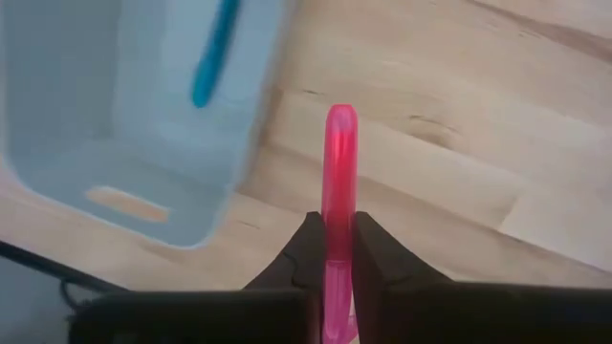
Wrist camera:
Is the pink marker near (x=339, y=202) more distant from the camera than 0.06 m? Reply YES or NO.
Answer:
YES
From this vantage point, how far off is the surface at (x=191, y=184)?
Answer:
0.260 m
closer one? the surface at (x=154, y=247) / the surface at (x=560, y=80)
Answer:
the surface at (x=560, y=80)
How far off is the surface at (x=301, y=219) from whoever took this picture?
Answer:
0.263 m
Tell me how far into the scene the surface at (x=47, y=228) sits, measured from the camera.
Answer:
0.311 m
Say the depth of the surface at (x=577, y=120).
Answer:
0.207 m
From the camera, how far is the surface at (x=426, y=42)?
Answer:
0.206 m
